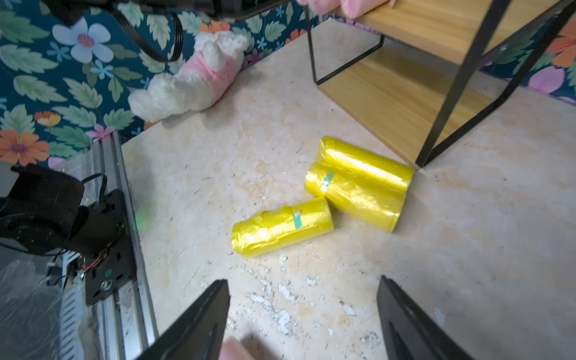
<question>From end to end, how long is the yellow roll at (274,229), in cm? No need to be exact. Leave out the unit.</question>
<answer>14</answer>
